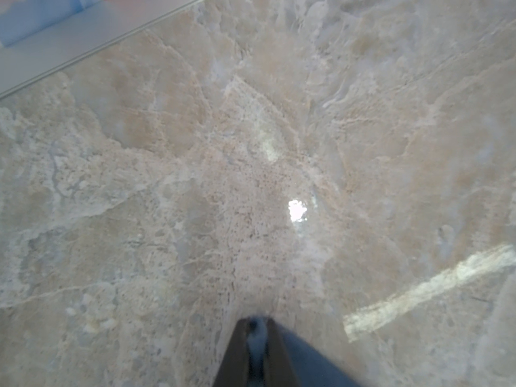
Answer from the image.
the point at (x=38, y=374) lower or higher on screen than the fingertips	Lower.
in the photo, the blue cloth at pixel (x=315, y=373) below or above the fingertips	Below.
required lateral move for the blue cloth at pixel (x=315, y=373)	Right.
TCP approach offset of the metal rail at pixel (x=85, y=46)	0.066 metres.
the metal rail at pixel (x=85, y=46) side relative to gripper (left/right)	Left.
